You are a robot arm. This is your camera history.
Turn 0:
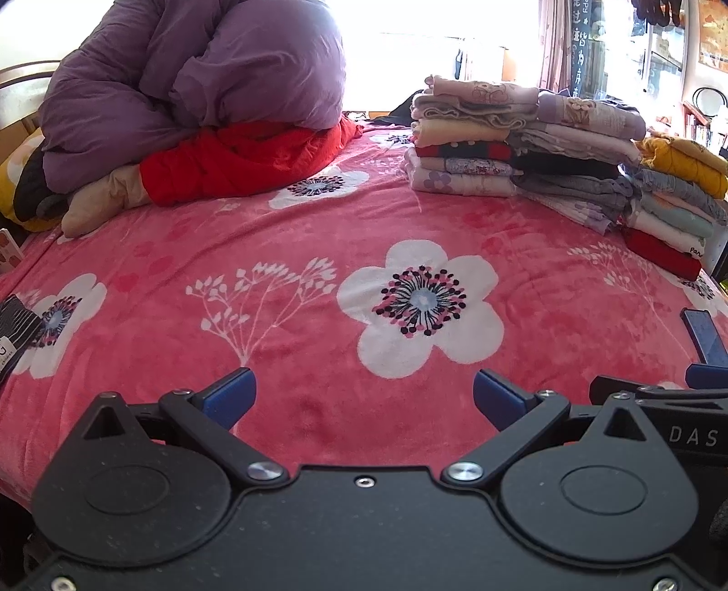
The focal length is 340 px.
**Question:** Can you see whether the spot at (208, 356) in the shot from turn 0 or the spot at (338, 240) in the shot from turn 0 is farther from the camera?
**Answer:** spot at (338, 240) in the shot from turn 0

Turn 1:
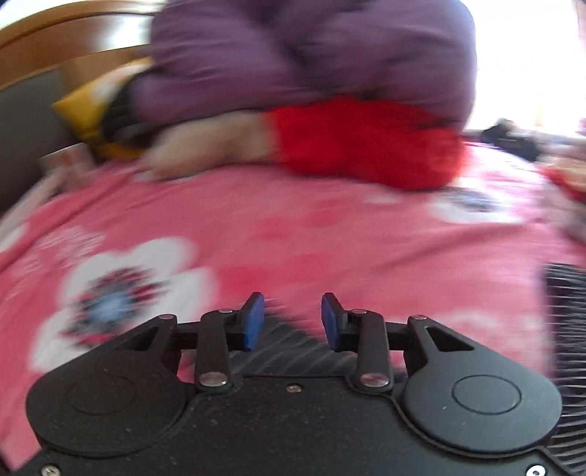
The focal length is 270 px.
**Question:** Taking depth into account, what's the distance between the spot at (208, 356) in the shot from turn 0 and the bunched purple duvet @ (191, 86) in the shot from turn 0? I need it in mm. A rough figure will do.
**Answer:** 578

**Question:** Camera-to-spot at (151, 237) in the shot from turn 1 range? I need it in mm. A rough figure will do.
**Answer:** 326

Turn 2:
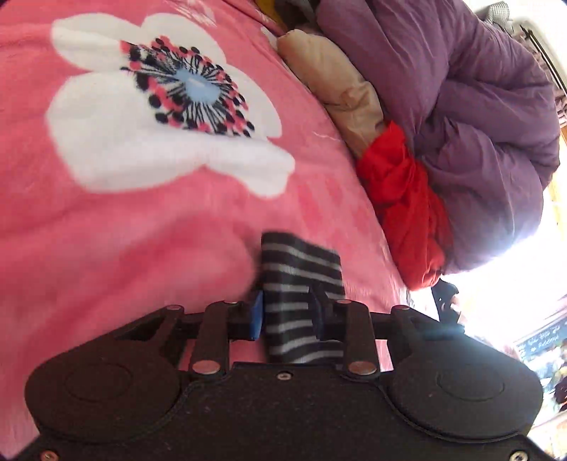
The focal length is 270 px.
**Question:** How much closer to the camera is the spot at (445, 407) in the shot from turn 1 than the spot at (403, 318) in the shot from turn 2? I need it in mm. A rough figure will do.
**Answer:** 36

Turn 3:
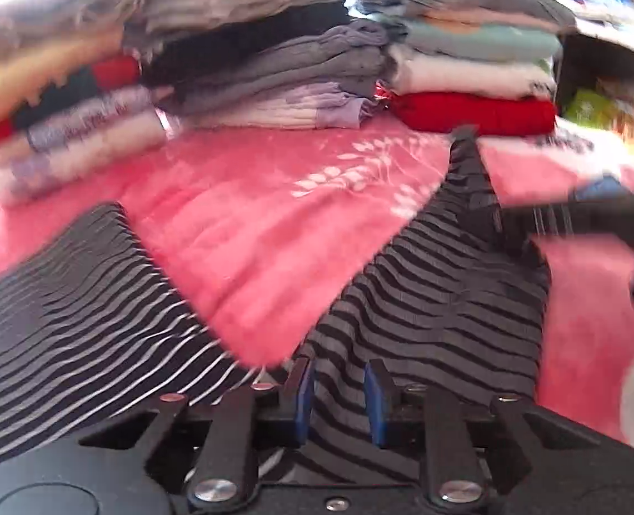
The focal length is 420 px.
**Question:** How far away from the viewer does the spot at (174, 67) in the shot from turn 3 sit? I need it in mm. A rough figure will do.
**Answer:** 372

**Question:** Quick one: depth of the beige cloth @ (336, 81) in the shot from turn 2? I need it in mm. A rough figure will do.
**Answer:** 412

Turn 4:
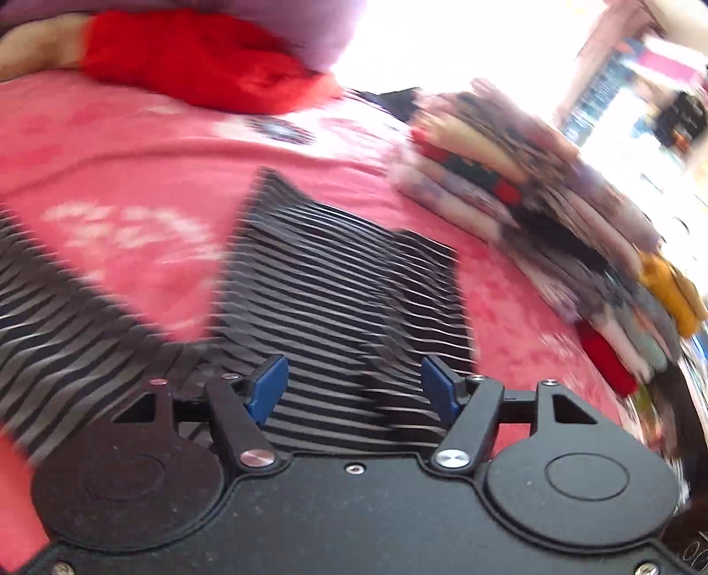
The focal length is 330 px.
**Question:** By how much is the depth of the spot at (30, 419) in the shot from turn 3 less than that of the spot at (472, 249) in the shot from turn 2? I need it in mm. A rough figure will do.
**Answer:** 312

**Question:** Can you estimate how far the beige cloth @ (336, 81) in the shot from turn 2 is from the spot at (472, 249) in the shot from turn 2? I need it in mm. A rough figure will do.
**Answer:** 449

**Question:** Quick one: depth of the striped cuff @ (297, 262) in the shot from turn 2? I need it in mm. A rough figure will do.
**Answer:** 157

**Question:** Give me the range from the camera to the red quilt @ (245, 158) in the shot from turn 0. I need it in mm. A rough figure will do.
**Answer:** 626

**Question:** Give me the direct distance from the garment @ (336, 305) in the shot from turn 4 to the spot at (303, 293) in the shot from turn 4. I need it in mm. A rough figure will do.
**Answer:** 29

